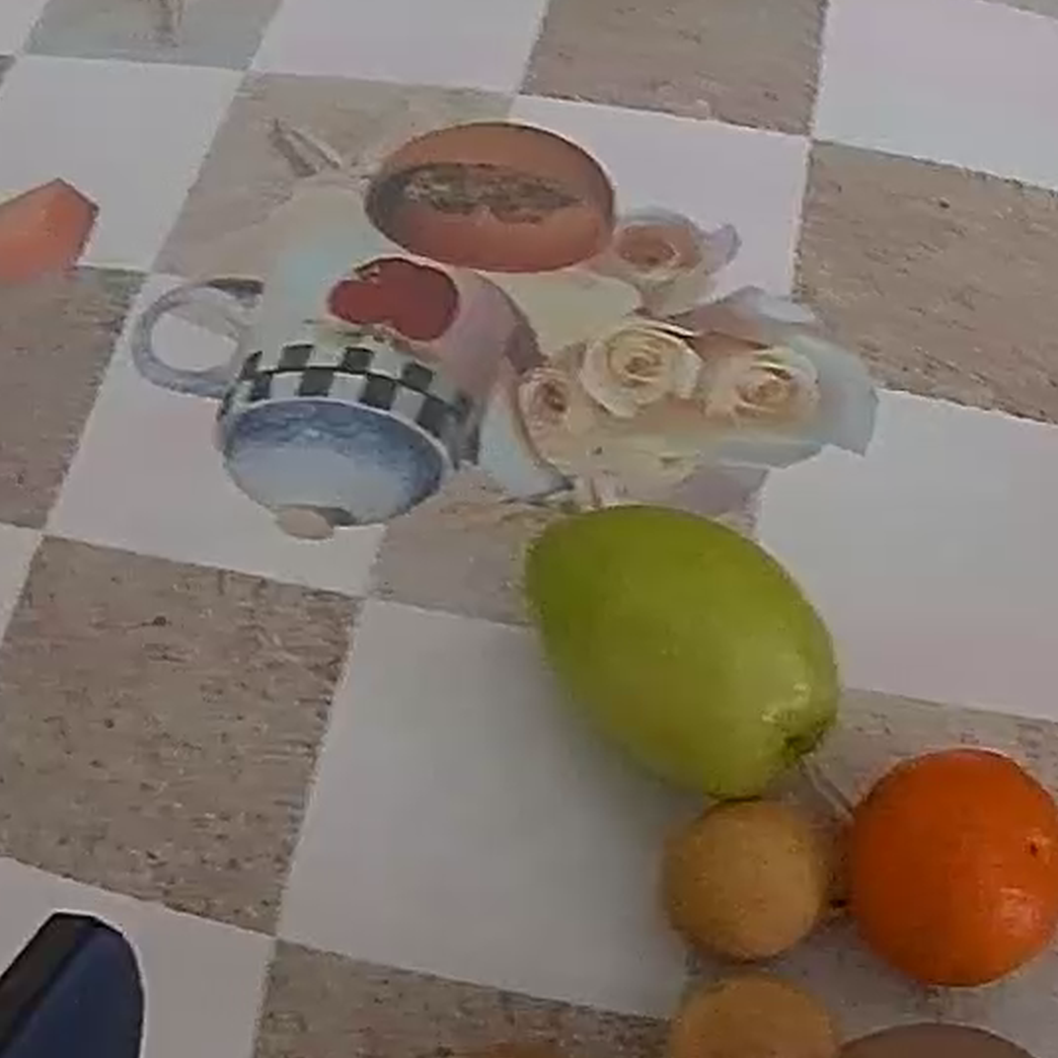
**Question:** Which side of the orange at [958, 857] would I tap, right or left as seen in the image, to move it farther from the green fruit at [693, 654]? Answer in JSON.
**Answer:** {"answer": "left"}

**Question:** In the horizontal range covered by the orange at [958, 857] and the green fruit at [693, 654], is the orange at [958, 857] at the right or left end? Answer in JSON.
**Answer:** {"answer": "right"}

**Question:** In standard image coordinates, where y grows downward, which of the orange at [958, 857] or the green fruit at [693, 654] has the smaller y value? Answer in JSON.
**Answer:** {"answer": "the green fruit"}

